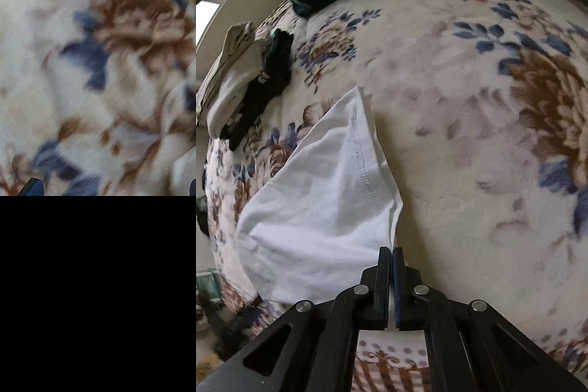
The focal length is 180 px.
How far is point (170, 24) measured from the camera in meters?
0.215

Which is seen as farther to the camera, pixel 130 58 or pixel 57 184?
pixel 130 58

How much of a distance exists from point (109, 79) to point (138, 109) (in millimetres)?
42

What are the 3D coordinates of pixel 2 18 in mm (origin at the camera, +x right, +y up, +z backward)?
(-127, 109, -191)

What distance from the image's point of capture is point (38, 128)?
152 mm

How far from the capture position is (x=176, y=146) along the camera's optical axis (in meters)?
0.153

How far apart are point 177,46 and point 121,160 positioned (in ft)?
0.520

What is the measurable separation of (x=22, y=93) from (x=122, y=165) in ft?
0.393

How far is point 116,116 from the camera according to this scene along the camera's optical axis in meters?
0.163

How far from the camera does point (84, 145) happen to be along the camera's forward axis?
0.146 meters

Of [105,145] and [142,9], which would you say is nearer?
[105,145]

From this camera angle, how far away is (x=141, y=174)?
0.459 ft

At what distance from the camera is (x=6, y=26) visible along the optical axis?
0.614 feet

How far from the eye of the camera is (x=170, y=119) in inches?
6.53

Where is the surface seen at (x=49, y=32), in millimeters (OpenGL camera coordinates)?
(-56, 77, -189)

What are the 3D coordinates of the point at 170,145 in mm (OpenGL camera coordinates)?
(69, -44, -153)

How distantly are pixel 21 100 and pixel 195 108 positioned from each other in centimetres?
18.4

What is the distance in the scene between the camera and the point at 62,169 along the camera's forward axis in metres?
0.138

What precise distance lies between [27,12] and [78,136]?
0.563 feet

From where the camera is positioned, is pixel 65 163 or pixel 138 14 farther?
pixel 138 14

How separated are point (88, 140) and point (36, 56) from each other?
4.19 inches
